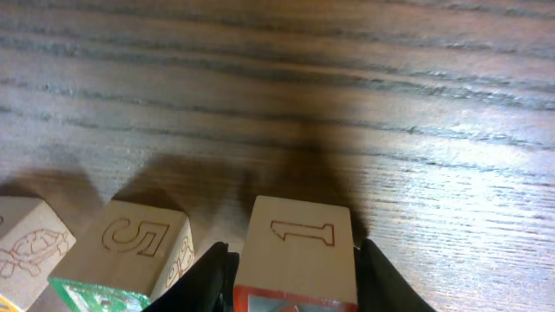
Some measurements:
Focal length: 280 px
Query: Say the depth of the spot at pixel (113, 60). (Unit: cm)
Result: 7.0 centimetres
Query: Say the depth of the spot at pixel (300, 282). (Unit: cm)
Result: 6.8 centimetres
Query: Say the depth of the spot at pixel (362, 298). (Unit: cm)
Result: 8.1 centimetres
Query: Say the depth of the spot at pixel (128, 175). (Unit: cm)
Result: 9.3 centimetres
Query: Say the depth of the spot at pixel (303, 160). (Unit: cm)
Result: 8.0 centimetres
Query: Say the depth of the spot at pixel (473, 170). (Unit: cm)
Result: 7.4 centimetres
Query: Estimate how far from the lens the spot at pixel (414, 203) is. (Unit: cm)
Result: 8.4 centimetres
